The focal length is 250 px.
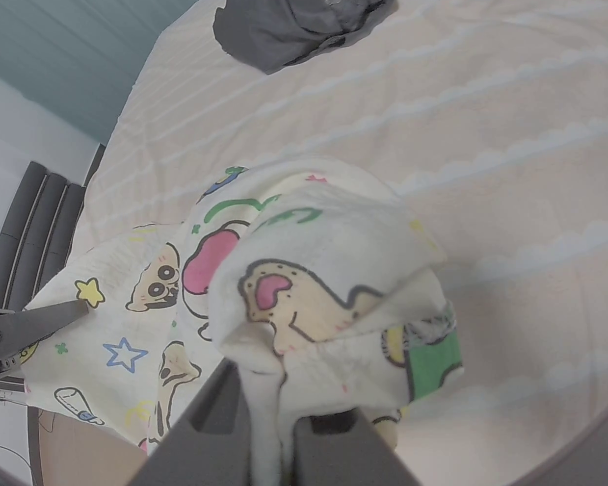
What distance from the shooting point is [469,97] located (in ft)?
0.60

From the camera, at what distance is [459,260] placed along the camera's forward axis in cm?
16.0

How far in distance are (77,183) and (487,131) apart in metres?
2.37

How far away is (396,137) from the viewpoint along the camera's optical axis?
206 mm

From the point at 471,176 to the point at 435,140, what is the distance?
0.140 ft

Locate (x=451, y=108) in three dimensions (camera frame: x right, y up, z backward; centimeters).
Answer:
(13.2, 11.0, -18.7)

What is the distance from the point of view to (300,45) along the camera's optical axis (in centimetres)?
27.4

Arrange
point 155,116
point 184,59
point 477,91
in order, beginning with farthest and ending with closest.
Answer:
point 184,59
point 155,116
point 477,91

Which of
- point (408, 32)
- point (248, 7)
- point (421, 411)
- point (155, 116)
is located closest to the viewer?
point (421, 411)

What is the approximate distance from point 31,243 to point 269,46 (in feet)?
6.38

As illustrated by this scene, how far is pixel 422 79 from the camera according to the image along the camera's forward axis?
20.8 centimetres

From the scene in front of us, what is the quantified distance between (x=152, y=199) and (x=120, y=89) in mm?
1796

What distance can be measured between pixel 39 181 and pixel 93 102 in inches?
29.37

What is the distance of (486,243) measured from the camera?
155 millimetres

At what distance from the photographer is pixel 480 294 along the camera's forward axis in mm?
149

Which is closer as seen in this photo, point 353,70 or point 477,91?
point 477,91

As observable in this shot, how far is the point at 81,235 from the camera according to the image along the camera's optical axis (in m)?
0.43

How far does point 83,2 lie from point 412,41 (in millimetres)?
1821

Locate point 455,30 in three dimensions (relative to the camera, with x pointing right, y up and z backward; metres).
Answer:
(0.180, 0.224, -0.203)

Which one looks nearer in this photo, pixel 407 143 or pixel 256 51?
pixel 407 143

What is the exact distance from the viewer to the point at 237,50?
1.090ft

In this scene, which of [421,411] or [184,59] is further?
[184,59]

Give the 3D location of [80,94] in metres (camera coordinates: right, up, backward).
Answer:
(-1.648, 1.068, -1.220)
